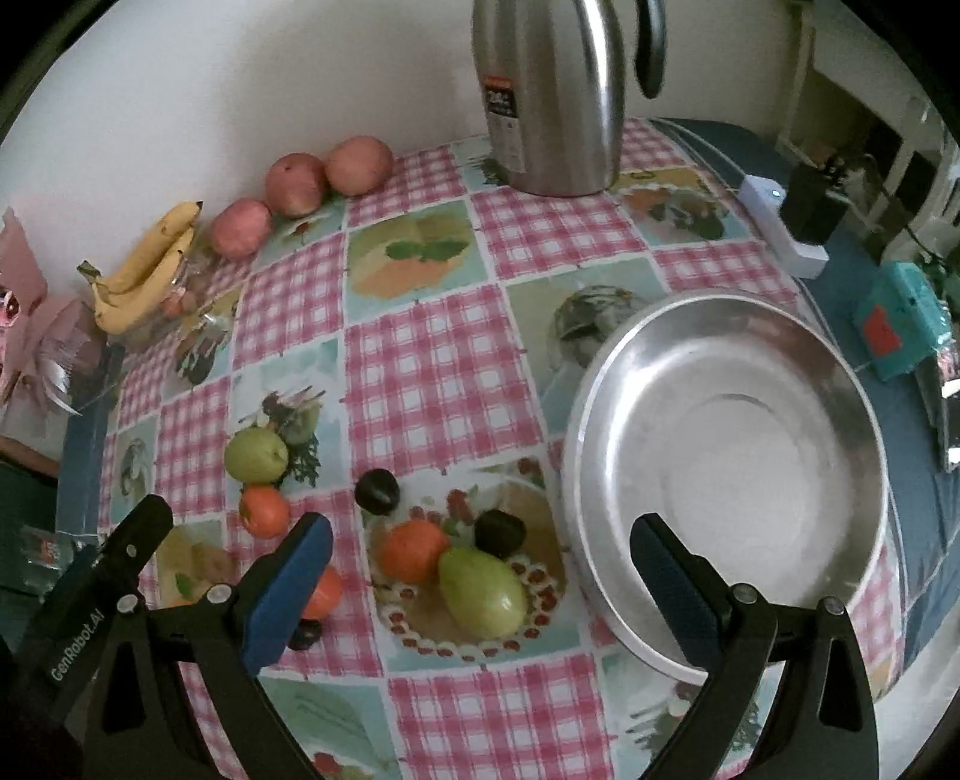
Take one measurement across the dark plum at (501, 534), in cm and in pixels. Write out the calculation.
Physical size ≈ 2.8 cm
Edge pixels: (474, 523), (523, 544)
Size in pixels = √((523 − 474)² + (544 − 523)²) = 53 px
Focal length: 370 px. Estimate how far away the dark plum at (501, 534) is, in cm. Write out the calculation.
Distance = focal length × physical size / size in pixels = 370 × 2.8 / 53 = 19.5 cm
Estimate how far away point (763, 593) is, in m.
0.15
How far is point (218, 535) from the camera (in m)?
0.23
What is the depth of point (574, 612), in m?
0.17
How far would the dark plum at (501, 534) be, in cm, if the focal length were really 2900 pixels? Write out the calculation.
Distance = focal length × physical size / size in pixels = 2900 × 2.8 / 53 = 153.2 cm
